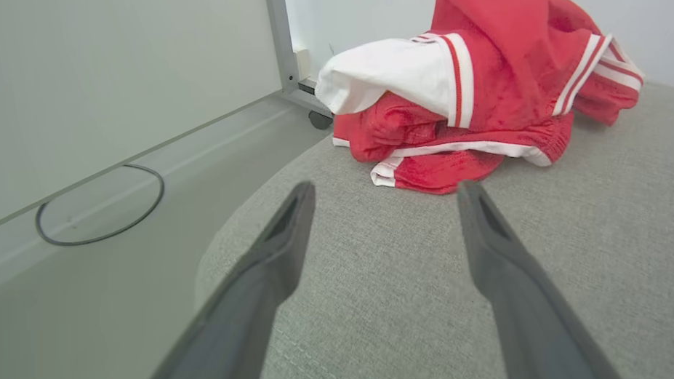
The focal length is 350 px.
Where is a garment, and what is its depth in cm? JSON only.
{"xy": [490, 86], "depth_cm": 23.9}
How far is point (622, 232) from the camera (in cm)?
22.2
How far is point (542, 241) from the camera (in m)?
0.222
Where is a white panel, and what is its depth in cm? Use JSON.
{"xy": [81, 15], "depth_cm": 55.2}
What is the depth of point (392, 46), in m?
0.248
